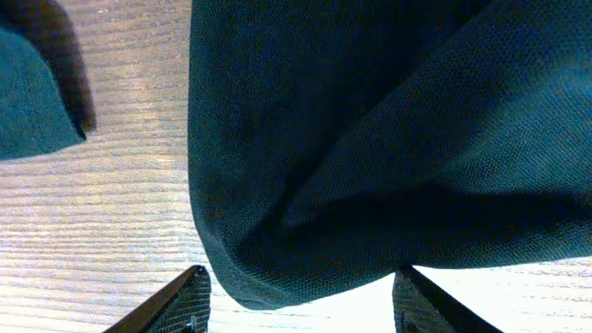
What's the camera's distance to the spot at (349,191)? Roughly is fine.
10 cm.

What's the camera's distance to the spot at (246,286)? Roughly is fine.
12 cm.

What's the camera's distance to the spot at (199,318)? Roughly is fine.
9 cm.

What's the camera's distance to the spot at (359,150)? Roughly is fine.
10 cm.

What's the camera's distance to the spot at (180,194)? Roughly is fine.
13 cm.

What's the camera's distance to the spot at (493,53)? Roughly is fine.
8 cm.

